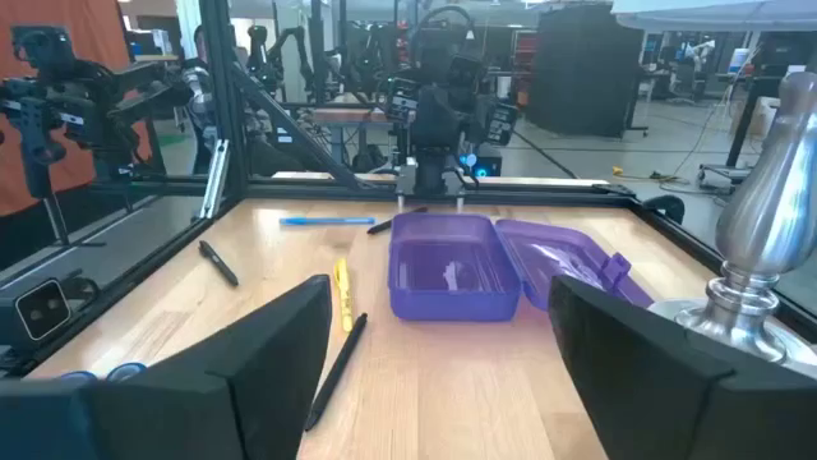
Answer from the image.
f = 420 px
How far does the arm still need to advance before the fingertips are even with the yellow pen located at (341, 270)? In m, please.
roughly 0.357 meters
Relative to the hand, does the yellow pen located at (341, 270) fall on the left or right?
left
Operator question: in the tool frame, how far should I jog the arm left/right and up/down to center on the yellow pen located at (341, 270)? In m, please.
0.093 meters to the left; 0.168 meters down
